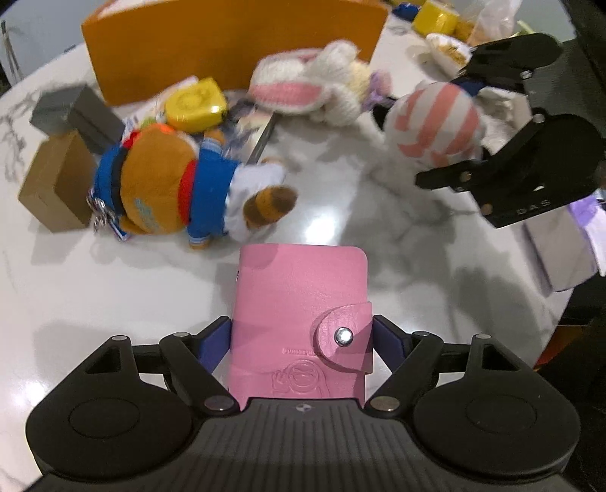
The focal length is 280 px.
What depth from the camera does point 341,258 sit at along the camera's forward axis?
0.498 ft

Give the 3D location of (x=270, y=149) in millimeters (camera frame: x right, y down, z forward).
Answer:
(-30, -95, 246)

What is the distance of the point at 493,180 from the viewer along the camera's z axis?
0.14 metres

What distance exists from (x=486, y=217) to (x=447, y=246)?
0.09 metres

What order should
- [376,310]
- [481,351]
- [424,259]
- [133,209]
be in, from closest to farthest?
1. [481,351]
2. [133,209]
3. [376,310]
4. [424,259]

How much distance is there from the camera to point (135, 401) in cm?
5.3

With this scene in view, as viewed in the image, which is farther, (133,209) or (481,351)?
(133,209)

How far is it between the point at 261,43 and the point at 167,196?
0.19 metres

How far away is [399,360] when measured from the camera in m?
0.11

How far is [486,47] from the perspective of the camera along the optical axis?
0.15 metres

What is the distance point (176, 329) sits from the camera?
17.7cm

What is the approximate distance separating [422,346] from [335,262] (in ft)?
0.24

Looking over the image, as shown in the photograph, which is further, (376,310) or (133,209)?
(376,310)

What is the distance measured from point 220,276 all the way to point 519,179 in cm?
20.7

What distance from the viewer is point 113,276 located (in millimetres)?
181

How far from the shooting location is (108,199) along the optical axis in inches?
6.43

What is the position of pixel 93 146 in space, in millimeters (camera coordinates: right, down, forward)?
(-200, -102, 201)

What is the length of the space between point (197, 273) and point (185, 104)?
0.14m

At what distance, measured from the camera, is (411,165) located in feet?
0.65

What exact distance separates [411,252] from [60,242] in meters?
0.31

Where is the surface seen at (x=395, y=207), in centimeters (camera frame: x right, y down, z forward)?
(8.4, -4.1, 24.4)

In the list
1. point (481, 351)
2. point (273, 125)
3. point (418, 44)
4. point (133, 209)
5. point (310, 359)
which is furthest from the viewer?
point (418, 44)

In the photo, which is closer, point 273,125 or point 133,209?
point 133,209
